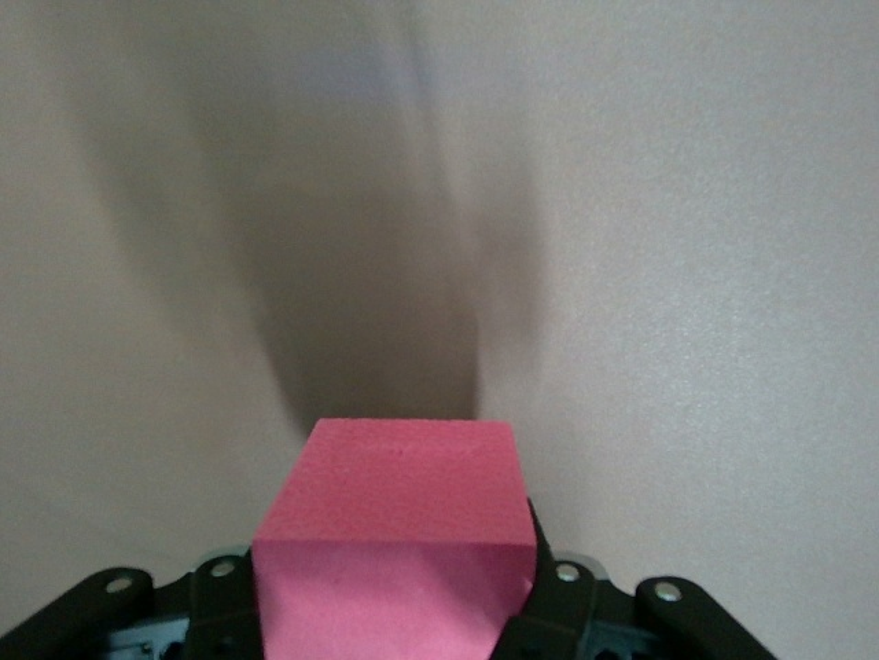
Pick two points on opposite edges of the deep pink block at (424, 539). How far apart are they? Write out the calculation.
True span ≈ 5.5 cm
Edge pixels: (254, 539), (534, 539)
Span in pixels = 534 - 254 = 280 px
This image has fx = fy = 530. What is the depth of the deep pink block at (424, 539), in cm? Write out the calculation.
Distance = focal length × true span / span in pixels = 530 × 5.5 / 280 = 10.4 cm
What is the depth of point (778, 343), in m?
0.170
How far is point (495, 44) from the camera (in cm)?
15.1
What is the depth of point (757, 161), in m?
0.152
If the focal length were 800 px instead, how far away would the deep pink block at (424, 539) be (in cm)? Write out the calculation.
Distance = focal length × true span / span in pixels = 800 × 5.5 / 280 = 15.7 cm
